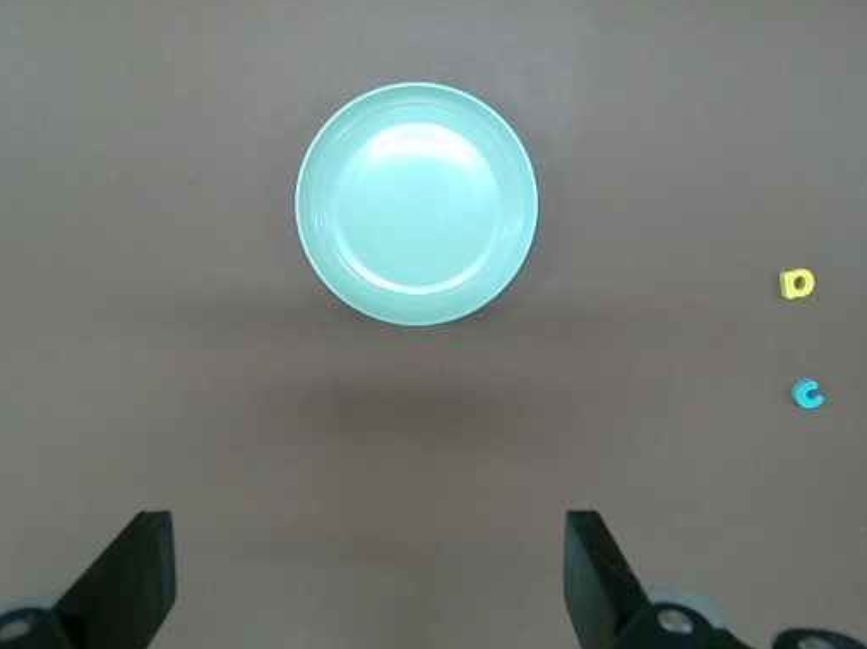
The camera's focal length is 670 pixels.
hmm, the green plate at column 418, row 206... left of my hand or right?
Right
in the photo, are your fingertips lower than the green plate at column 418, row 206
Yes
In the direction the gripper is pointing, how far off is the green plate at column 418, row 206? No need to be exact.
0.41 metres
